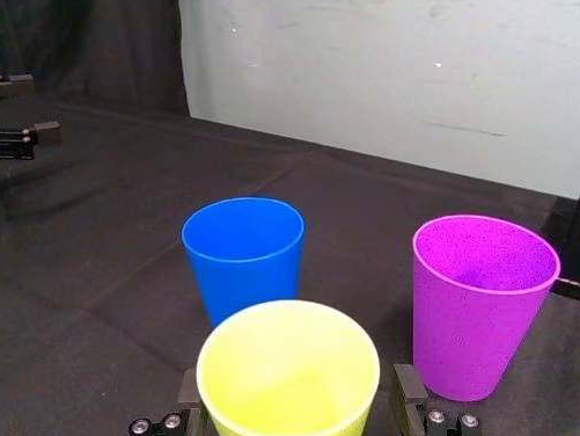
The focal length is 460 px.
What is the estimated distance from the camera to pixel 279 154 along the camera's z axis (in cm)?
52.6

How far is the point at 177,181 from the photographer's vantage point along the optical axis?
1.557ft

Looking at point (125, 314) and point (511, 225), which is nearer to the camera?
point (511, 225)

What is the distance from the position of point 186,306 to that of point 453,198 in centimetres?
26.1

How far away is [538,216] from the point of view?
1.288 feet

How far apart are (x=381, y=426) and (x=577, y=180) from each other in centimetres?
56.5

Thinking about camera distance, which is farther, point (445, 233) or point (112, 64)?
point (112, 64)

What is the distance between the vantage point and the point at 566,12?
0.572m

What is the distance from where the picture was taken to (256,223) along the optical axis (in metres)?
0.270

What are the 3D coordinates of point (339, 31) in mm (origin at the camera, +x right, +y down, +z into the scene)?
(79, -299, 753)

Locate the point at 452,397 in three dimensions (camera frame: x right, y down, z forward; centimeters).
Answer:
(8.4, 9.3, 23.5)

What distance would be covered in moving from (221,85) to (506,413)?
85.2 cm

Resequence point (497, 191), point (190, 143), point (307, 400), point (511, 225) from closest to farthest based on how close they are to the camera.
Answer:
point (307, 400) → point (511, 225) → point (497, 191) → point (190, 143)

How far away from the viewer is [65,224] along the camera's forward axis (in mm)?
403

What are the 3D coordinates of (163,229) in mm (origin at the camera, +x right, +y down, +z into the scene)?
(-110, 10, 393)

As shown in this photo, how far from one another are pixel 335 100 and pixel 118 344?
0.634 metres

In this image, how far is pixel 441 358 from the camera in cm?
22.4

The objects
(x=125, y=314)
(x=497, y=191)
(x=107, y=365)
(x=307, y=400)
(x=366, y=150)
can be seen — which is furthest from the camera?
(x=366, y=150)

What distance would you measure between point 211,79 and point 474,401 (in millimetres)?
863

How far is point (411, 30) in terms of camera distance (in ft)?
2.256

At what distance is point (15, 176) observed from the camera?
49.7cm

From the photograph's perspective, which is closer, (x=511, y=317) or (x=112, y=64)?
(x=511, y=317)

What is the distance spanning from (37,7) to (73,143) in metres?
0.334
